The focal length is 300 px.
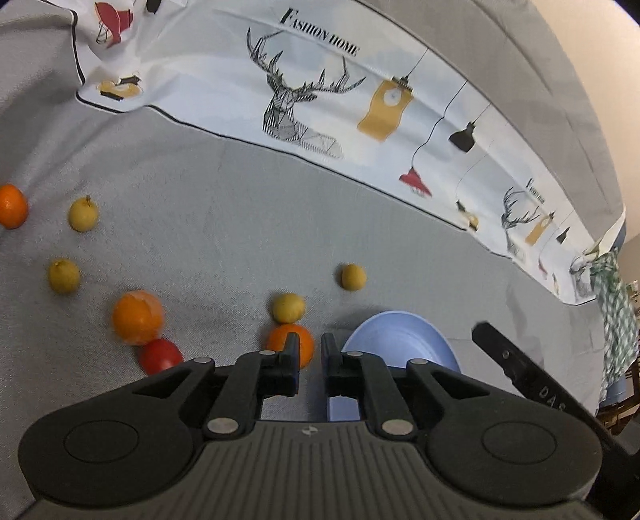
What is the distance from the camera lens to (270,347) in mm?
233

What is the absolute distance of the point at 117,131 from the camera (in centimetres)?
24.1

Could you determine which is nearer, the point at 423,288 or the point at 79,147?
the point at 79,147

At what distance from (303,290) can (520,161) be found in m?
0.591

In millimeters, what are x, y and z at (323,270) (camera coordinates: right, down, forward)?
(11, 2, 315)

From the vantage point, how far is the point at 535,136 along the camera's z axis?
469 mm

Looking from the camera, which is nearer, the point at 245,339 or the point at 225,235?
the point at 245,339

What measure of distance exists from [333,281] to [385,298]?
0.237 feet

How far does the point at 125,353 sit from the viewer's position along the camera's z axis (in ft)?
0.599

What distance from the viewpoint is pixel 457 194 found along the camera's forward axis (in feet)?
1.845

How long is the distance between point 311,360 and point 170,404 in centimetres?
20.6

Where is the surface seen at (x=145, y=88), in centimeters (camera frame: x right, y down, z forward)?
(-21.7, -23.2, 28.8)

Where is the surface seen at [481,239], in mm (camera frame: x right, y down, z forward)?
(347, -60, 540)

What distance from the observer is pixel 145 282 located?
213 mm

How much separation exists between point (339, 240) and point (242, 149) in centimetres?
15.8

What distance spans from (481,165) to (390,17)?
35.9 cm

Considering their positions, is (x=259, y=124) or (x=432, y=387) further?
(x=259, y=124)

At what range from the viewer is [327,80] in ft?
1.304

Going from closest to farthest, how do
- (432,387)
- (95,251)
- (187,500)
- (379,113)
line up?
(187,500) → (432,387) → (95,251) → (379,113)

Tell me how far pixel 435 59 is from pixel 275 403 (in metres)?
0.530

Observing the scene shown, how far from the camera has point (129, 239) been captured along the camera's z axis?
218 millimetres

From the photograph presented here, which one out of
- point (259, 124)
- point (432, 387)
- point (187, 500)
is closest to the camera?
point (187, 500)

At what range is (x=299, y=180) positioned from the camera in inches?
13.80
